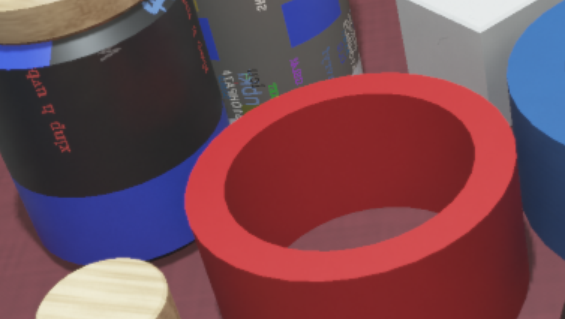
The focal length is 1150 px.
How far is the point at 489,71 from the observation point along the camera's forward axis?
0.401m

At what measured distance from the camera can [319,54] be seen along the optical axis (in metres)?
0.426

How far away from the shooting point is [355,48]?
449 mm

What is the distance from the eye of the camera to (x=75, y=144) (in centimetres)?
36.7

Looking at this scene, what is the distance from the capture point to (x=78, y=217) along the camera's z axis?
38.6 cm

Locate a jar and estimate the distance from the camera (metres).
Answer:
(87, 74), 0.353 metres

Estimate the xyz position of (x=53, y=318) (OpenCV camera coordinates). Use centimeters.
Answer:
(-5.8, 4.1, 29.8)

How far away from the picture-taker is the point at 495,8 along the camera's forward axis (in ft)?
1.312

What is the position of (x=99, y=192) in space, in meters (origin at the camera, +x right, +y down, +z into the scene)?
(-0.059, 0.011, 0.378)

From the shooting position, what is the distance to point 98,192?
37.8 centimetres

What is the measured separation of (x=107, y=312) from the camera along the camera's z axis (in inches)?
11.62
